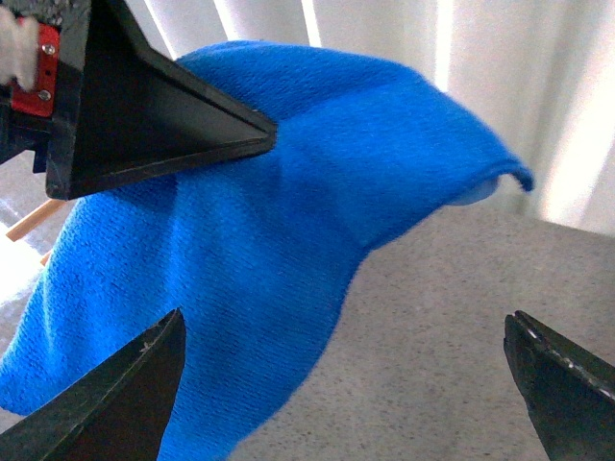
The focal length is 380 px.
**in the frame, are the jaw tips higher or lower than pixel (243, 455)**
The jaw tips are higher in the frame.

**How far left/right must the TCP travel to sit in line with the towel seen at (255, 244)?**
The side-to-side move that centers the gripper on the towel seen at (255, 244) is 29 millimeters left.

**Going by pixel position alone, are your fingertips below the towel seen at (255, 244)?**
Yes.

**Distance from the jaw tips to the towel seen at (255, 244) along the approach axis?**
The gripper's remaining advance to be level with the towel seen at (255, 244) is 54 millimeters.

